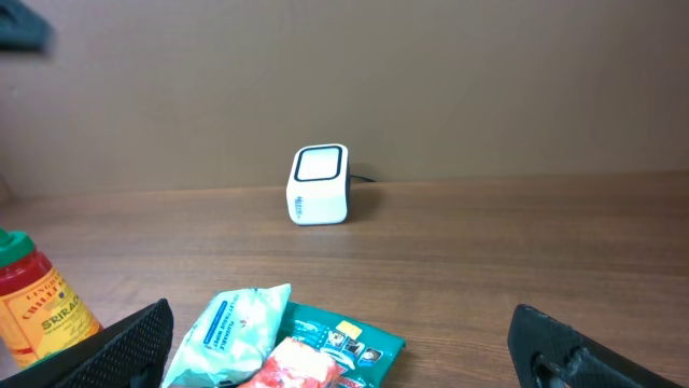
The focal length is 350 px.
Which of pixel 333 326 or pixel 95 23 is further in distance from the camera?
pixel 95 23

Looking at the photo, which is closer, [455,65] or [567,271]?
[567,271]

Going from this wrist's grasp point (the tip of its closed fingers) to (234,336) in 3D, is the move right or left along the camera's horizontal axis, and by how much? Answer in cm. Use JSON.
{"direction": "left", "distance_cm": 8.5}

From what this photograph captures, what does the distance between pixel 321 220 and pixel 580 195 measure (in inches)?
14.91

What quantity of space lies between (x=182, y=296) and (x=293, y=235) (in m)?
0.17

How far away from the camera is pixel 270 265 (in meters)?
0.45

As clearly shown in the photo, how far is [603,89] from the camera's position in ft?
1.65

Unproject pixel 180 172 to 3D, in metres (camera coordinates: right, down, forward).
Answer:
(-0.339, -0.041, 0.733)

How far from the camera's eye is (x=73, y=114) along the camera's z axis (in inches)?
28.52

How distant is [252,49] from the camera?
58.4 centimetres

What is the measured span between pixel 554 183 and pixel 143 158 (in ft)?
2.56

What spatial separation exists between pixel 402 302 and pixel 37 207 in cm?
87.0

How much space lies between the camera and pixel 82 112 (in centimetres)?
71.7

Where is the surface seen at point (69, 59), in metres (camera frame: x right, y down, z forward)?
(-0.524, -0.256, 0.667)

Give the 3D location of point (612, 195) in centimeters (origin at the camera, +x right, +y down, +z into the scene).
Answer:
(38.3, 0.4, 49.0)

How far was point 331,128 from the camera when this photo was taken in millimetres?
619

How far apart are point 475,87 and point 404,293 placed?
0.35 m

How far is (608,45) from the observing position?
0.48 m

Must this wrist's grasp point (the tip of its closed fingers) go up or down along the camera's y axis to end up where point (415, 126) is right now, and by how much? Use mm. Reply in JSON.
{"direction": "up", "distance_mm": 145}

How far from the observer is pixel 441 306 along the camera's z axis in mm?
345

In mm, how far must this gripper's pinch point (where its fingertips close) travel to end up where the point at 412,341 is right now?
247

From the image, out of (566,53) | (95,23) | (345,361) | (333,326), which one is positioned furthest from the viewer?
(95,23)

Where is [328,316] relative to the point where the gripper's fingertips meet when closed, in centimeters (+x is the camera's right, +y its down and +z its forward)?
(-1.2, 8.2, 23.5)

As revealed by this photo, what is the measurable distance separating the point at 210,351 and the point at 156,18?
57.7cm

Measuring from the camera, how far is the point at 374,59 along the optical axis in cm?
55.1

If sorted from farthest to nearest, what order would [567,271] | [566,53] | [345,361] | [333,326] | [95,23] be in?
[95,23]
[566,53]
[567,271]
[333,326]
[345,361]

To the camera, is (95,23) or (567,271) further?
(95,23)
